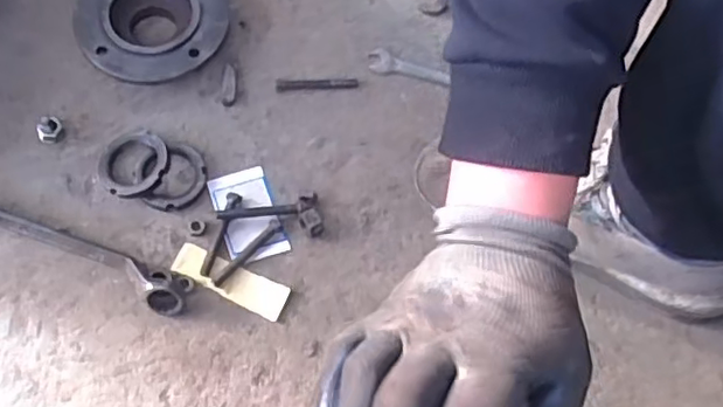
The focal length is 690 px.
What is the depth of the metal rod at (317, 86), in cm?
70.1
